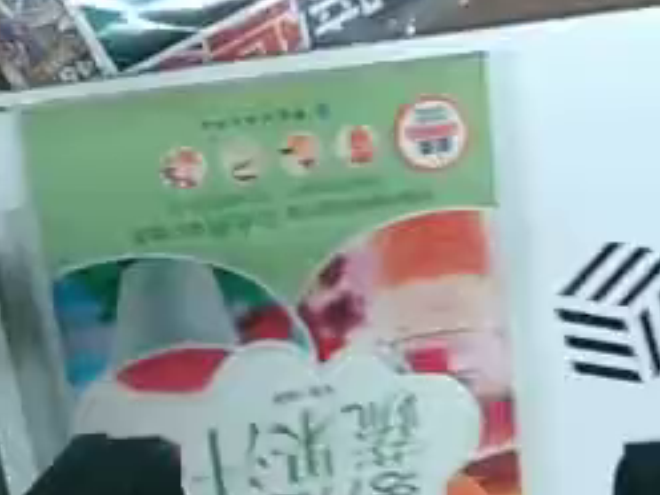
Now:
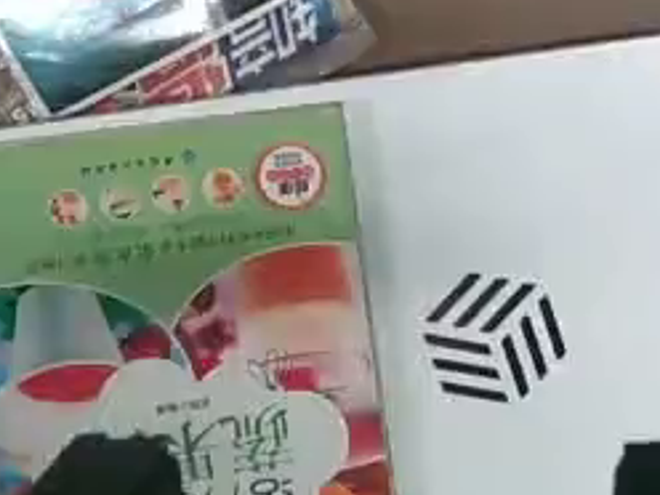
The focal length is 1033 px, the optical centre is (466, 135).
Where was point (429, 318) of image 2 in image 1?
[565, 291]
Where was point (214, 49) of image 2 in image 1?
[292, 3]
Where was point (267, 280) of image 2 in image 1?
[401, 251]
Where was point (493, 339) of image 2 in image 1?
[630, 313]
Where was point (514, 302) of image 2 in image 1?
[654, 273]
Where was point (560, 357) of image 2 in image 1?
out of view
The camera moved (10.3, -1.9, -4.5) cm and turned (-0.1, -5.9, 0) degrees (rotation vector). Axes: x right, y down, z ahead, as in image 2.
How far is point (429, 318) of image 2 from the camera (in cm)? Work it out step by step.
In image 1: (565, 291)
Lens distortion: small
Without the rotation = (565, 291) rotated by (0.1, 5.9, 0) degrees = (674, 292)
Disparity in x = 674 − 429 = 245 px
Pixels from centre = 674 − 466 = 208 px
Depth = (focal length × move right − pixels from centre × move ahead) / disparity = (1033 × 10.3 − 208 × (-4.5)) / 245 = (10639.9 − (-936)) / 245 = 11575.9 / 245 = 47.2 cm
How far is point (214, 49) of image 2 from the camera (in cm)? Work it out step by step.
In image 1: (292, 3)
Lens distortion: small
Without the rotation = (292, 3) rotated by (0.1, 5.9, 0) degrees = (400, 3)
Disparity in x = 400 − 214 = 186 px
Pixels from centre = 400 − 466 = -66 px
Depth = (focal length × move right − pixels from centre × move ahead) / disparity = (1033 × 10.3 − (-66) × (-4.5)) / 186 = (10639.9 − 297) / 186 = 10342.9 / 186 = 55.6 cm
